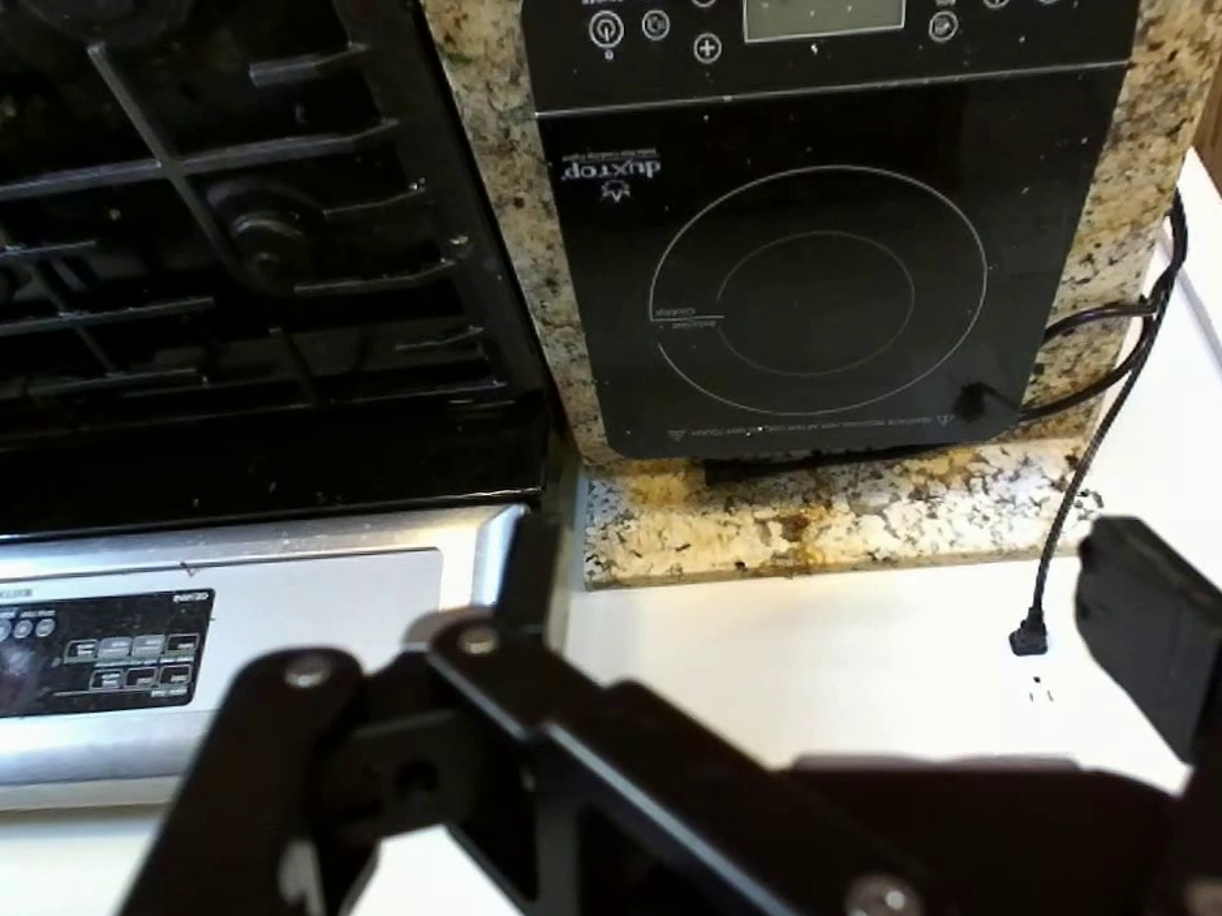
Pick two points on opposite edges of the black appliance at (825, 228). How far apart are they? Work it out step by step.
Actual span ≈ 28.7 cm
Edge pixels: (563, 228), (1075, 228)
Apparent span = 1075 − 563 = 512 px
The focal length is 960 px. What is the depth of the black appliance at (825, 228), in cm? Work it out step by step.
Depth = focal length × actual span / apparent span = 960 × 28.7 / 512 = 53.8 cm
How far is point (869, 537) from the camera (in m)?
0.746
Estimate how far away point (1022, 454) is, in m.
0.759
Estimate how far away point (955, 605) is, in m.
0.712
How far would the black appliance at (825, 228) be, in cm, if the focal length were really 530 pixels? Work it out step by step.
Depth = focal length × actual span / apparent span = 530 × 28.7 / 512 = 29.7 cm
